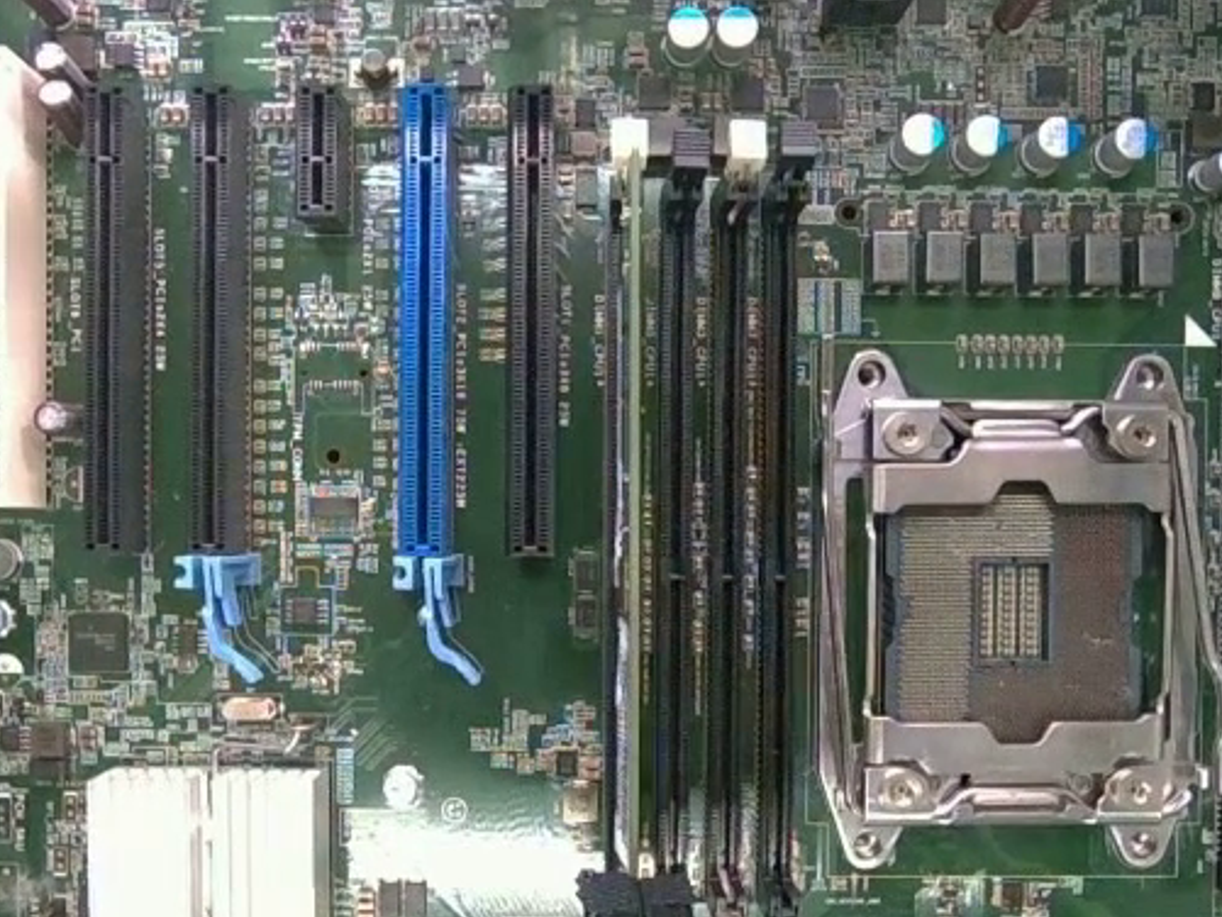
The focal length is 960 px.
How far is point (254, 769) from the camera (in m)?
0.193
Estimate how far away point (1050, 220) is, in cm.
19.2
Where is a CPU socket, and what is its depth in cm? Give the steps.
Position in the image: (1013, 567)
Opposite edges: (1020, 403), (1020, 823)
Size in the image = 823 − 403 = 420 px
Physical size ≈ 8.3 cm
Distance = focal length × physical size / size in the image = 960 × 8.3 / 420 = 19.0 cm
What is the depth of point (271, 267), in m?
0.193
